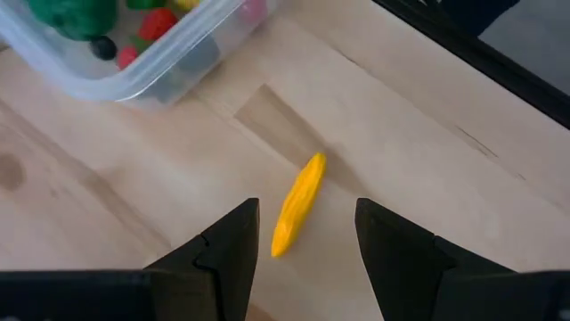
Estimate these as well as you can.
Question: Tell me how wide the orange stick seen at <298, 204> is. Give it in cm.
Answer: Probably around 1.6 cm.

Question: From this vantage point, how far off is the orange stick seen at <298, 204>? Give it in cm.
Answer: It's about 16.8 cm away.

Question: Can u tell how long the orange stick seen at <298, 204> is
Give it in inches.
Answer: Roughly 2.7 in at its longest.

